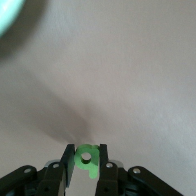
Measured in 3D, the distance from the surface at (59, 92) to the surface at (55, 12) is 0.08 m.
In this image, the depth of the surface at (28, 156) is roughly 0.19 m.
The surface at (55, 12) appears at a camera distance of 0.16 m.
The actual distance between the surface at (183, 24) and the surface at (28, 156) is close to 0.23 m.
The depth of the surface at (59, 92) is 0.18 m.
